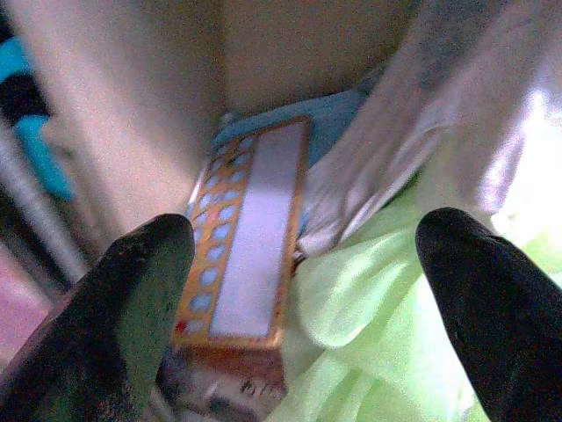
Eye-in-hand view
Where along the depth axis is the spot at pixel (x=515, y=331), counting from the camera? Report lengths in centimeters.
6.3 centimeters
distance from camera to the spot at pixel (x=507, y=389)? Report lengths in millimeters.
64 millimeters
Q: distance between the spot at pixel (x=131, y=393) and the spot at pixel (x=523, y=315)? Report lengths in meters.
0.071 meters
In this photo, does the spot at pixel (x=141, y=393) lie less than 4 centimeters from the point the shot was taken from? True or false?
False
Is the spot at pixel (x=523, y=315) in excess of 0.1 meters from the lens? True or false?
False
